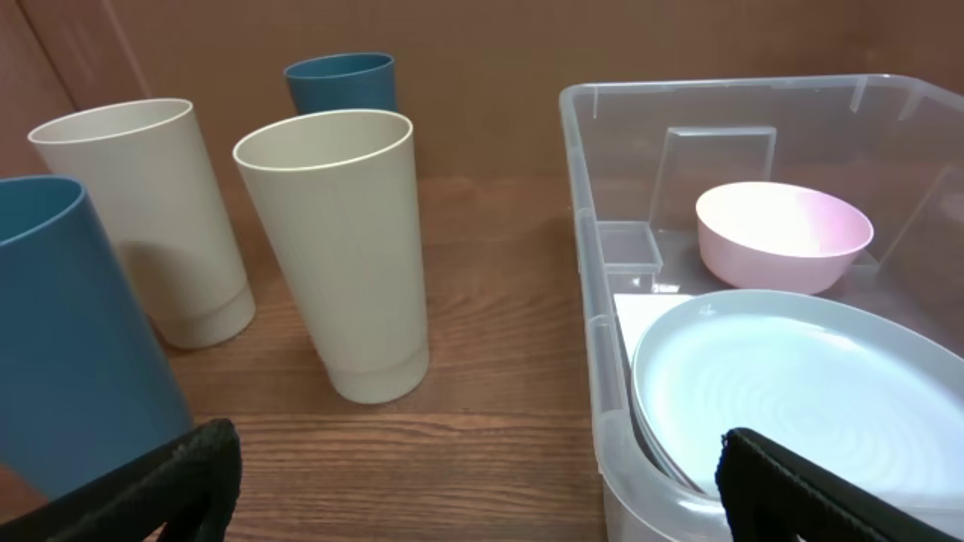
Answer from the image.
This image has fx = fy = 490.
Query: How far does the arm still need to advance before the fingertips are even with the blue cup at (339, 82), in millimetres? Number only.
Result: 323
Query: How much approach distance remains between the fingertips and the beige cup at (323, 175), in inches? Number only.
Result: 5.6
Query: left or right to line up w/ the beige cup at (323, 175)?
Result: left
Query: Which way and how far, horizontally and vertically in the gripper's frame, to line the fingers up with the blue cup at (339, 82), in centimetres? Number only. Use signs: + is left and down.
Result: 10.9, -4.0
